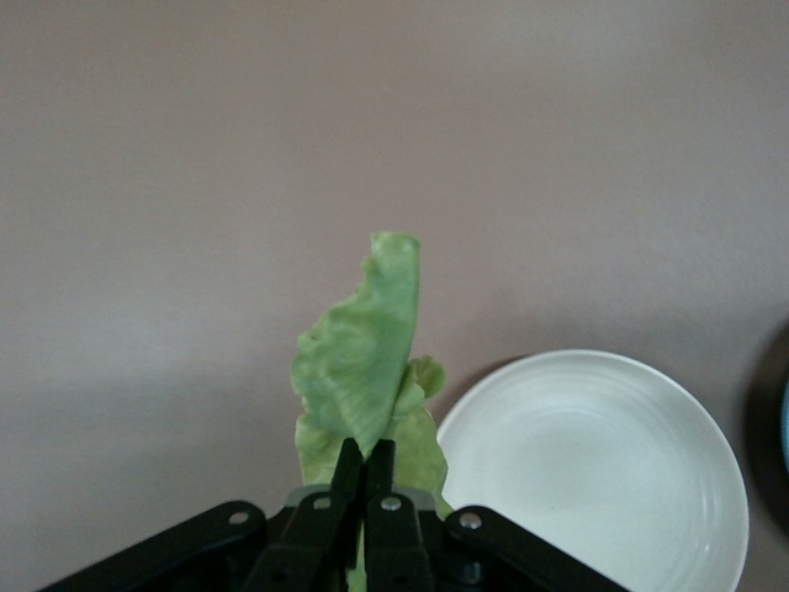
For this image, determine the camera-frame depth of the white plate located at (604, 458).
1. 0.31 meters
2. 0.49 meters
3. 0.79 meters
1
